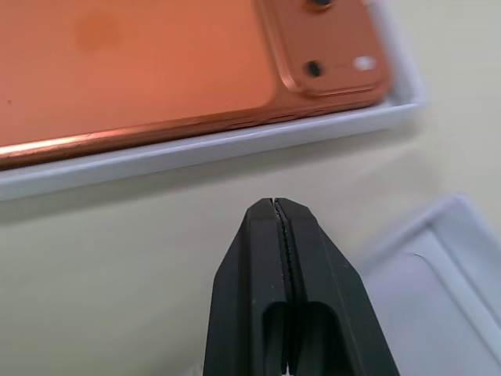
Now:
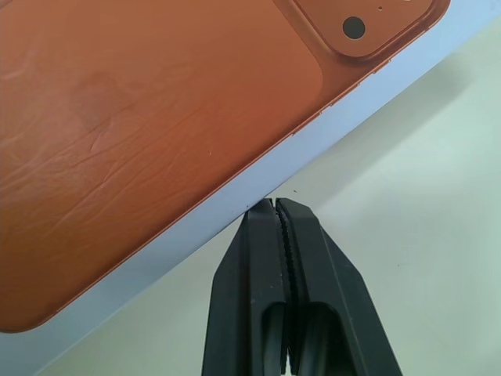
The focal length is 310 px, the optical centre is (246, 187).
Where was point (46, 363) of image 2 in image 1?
out of view
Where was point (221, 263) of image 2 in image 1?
on the gripper
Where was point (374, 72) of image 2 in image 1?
moved
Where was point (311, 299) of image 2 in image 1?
on the gripper
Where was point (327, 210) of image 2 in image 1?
out of view
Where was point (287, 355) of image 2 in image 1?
on the gripper
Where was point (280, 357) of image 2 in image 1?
on the gripper
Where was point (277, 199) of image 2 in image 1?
on the gripper
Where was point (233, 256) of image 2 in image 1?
on the gripper
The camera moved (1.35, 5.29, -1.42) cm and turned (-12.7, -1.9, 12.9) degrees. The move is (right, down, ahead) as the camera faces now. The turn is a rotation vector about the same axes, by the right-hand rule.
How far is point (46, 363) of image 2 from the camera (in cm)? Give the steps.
Match in image 1: out of view, so can't triangulate
Depth by eye ≈ 8.7 cm
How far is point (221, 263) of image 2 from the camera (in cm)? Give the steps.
Match in image 1: it moves with the camera, so can't triangulate
Depth by eye ≈ 7.1 cm
